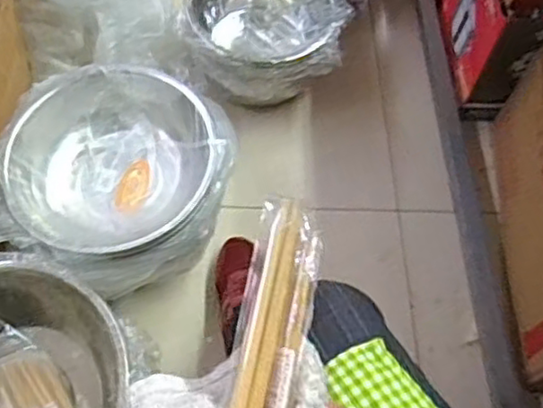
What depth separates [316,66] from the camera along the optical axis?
1.047 meters

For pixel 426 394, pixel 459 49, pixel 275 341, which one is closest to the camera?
pixel 275 341

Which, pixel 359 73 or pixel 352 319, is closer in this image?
pixel 352 319

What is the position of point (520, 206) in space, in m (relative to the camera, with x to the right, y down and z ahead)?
(0.371, 0.001, 1.024)

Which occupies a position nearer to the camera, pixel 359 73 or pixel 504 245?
pixel 504 245

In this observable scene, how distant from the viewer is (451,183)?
1073 mm

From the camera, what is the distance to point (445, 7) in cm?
123.4

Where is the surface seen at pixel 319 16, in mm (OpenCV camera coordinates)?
(81, -326, 1131)

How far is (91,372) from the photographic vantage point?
0.822 m

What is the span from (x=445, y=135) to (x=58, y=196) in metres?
0.631

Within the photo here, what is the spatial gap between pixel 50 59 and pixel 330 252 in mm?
599

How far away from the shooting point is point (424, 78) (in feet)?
3.887

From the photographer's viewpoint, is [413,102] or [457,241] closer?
[457,241]

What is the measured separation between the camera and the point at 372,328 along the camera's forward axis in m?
0.527

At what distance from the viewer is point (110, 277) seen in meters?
0.875

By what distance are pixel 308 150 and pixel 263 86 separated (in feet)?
0.536

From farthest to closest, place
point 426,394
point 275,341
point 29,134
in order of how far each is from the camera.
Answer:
1. point 29,134
2. point 426,394
3. point 275,341

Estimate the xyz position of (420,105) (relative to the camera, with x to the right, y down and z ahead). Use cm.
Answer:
(25.9, -17.4, 116.6)

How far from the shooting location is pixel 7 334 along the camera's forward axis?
0.792 m

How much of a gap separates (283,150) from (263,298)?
0.847 metres

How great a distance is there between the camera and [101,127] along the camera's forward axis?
1.015 metres

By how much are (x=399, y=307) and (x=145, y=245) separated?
41.3cm

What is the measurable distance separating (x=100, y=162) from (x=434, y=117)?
56.6 centimetres
